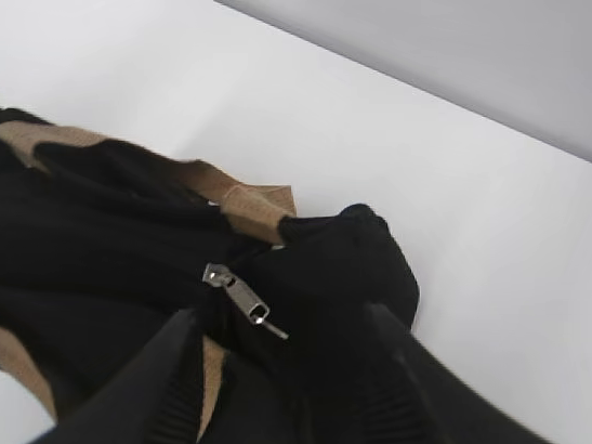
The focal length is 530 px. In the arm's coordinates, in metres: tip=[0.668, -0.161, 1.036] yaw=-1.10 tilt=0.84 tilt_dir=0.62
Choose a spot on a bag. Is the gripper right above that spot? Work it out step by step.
Bag: pixel (99, 249)
Going straight down, the gripper lands at: (313, 395)
Offset right in the picture ≈ -0.089 m
Offset up in the picture ≈ 0.062 m
Picture right, in the arm's axes = (cos(yaw), sin(yaw)) = (cos(-1.10), sin(-1.10)) = (0.454, -0.891)
Picture up, in the arm's axes = (-sin(yaw), cos(yaw)) = (0.891, 0.454)
Move = offset right * picture right + offset up * picture up = -0.089 * (0.454, -0.891) + 0.062 * (0.891, 0.454) = (0.015, 0.107) m
Target = tip + move = (0.668, -0.161) + (0.015, 0.107) = (0.683, -0.054) m
Distance to move = sqrt(0.015^2 + 0.107^2) = 0.108 m
Lined up (within 0.02 m)? 0.108 >= 0.02, so no
